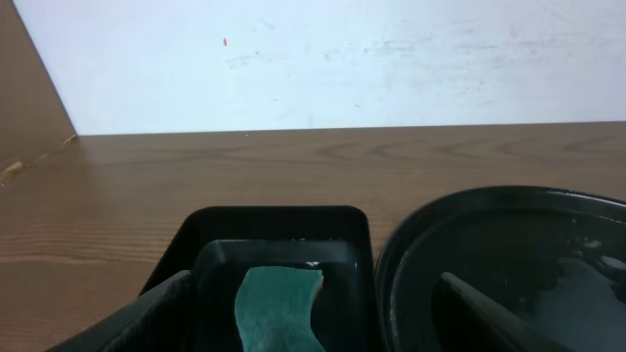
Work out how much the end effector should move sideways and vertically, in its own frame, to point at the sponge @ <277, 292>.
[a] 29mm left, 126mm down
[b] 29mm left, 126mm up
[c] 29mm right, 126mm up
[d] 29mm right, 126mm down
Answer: a
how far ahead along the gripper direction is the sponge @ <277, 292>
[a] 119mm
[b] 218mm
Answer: a
